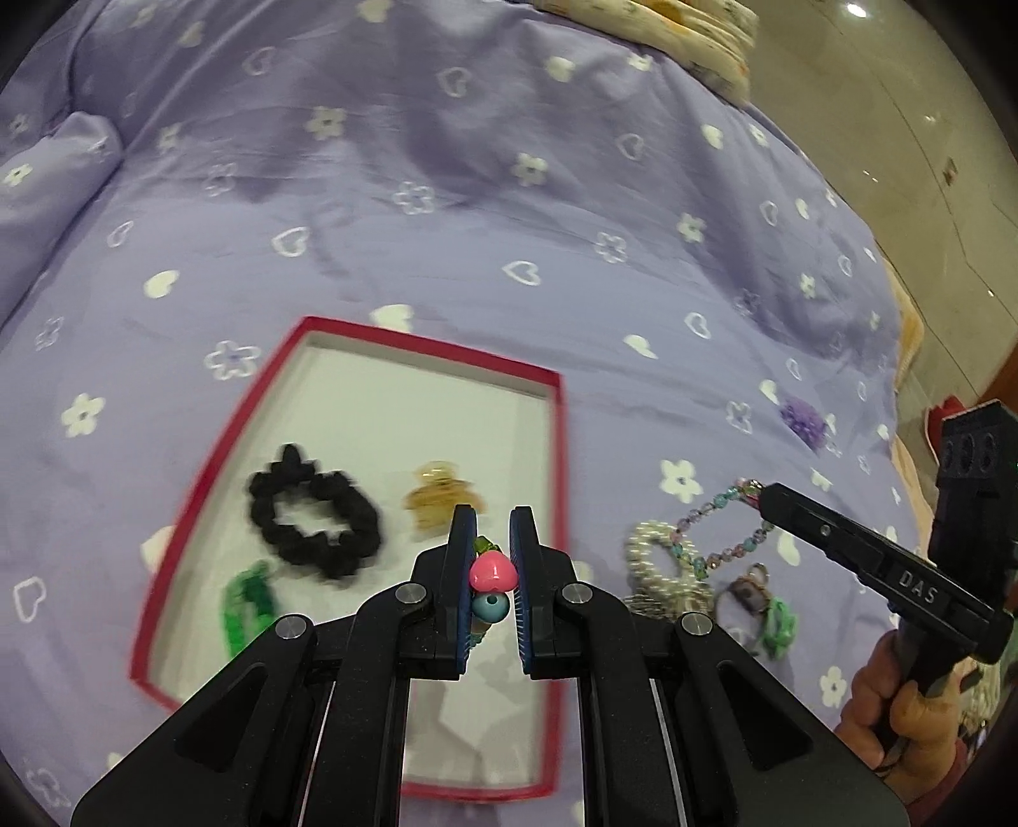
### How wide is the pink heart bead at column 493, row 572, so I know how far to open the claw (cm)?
1.1 centimeters

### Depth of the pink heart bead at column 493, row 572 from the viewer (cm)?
8.8 centimeters

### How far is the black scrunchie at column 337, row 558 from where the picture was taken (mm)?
186 millimeters

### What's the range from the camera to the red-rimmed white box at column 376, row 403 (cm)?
28.0 centimeters

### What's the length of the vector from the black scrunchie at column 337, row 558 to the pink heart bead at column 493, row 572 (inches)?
5.2 inches

